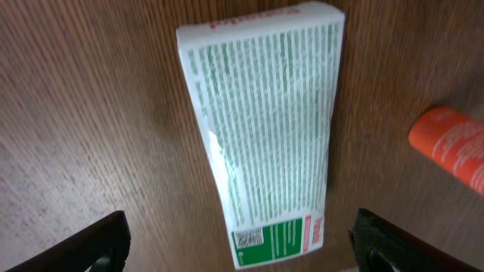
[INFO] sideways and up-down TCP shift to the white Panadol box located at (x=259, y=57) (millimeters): right by 6 and up by 61
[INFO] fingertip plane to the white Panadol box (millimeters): 7
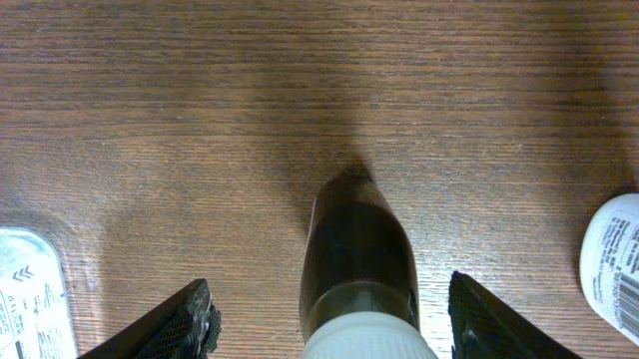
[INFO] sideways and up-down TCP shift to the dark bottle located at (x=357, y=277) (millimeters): right by 10 and up by 19
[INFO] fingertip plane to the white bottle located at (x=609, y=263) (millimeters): 39
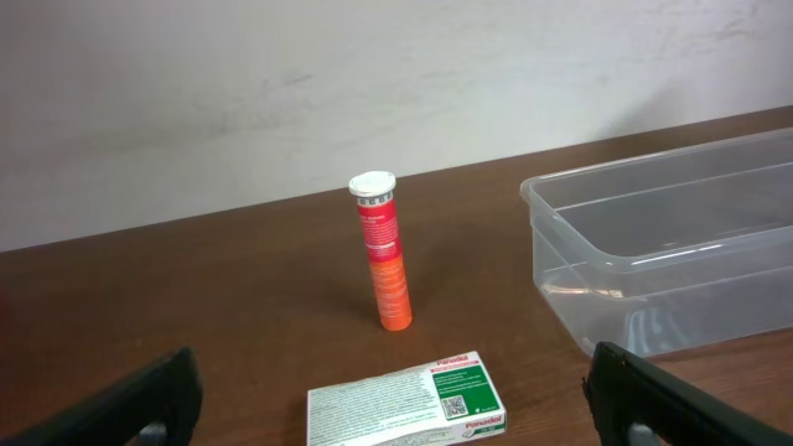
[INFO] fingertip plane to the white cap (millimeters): 198
